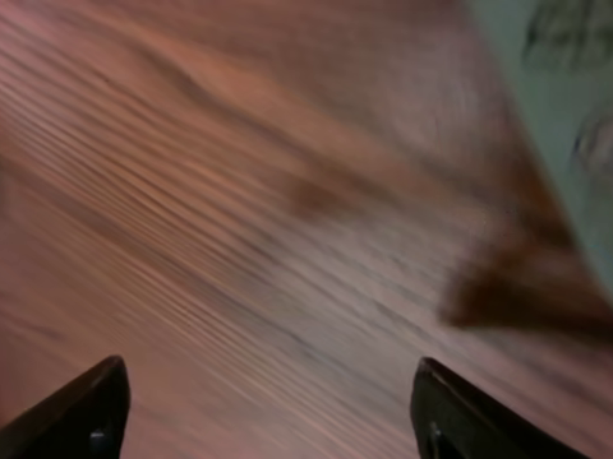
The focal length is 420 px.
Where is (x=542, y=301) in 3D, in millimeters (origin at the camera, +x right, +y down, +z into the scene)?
(53, 16, 98)

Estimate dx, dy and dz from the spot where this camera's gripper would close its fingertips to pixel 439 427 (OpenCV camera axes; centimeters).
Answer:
(3.5, 0.4, -1.2)

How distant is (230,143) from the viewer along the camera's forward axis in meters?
0.116

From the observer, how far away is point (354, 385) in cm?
13.2

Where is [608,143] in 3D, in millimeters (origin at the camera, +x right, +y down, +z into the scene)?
(55, -16, 81)

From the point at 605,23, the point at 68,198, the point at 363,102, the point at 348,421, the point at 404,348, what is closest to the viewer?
the point at 605,23

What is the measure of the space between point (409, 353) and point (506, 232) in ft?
0.144

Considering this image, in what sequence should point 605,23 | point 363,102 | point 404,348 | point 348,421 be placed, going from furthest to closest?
point 348,421, point 404,348, point 363,102, point 605,23

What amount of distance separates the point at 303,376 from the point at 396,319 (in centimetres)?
4.3

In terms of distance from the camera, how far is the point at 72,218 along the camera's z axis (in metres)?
0.163

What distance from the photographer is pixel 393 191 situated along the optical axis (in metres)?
0.102

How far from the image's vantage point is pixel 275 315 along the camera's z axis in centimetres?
13.5

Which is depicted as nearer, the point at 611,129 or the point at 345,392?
the point at 611,129

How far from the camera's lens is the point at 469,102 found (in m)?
0.088

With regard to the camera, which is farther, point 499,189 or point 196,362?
point 196,362

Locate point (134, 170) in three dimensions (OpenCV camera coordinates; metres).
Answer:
(-0.059, -0.020, 0.137)

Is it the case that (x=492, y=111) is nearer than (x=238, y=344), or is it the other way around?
(x=492, y=111)

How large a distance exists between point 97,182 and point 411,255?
0.115m

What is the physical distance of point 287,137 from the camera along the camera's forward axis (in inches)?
4.25

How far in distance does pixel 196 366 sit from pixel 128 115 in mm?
100

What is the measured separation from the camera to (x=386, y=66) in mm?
92

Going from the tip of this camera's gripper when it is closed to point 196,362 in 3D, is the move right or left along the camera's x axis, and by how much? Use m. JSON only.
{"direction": "left", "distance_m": 0.036}

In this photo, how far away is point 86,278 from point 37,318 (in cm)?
6.7

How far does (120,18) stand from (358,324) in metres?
0.113

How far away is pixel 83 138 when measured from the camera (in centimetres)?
14.2

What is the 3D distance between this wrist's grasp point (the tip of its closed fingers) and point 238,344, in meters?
0.057

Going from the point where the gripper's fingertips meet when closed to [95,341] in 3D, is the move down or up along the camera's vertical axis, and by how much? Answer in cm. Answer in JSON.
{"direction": "down", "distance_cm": 2.0}
